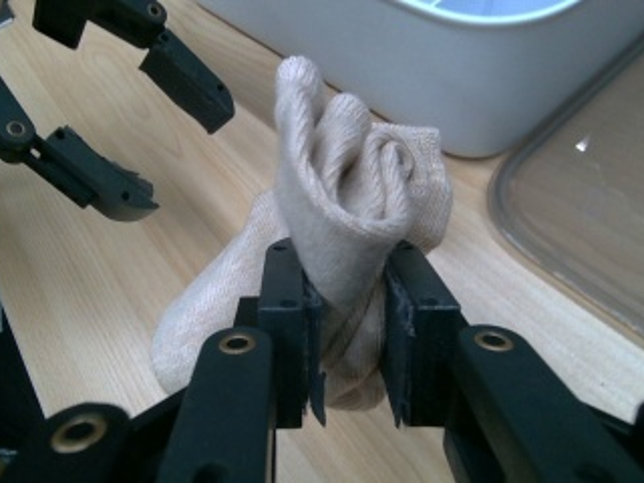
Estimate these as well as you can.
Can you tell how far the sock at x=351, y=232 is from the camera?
Approximately 2.8 in.
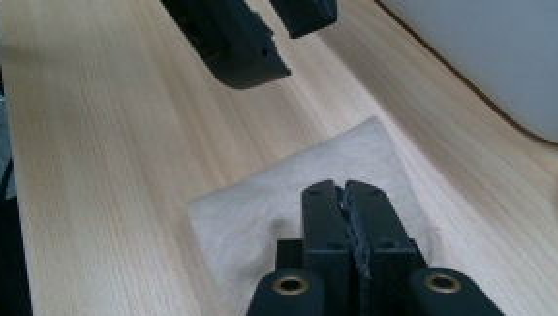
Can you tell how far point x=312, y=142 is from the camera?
Approximately 8.0 in.
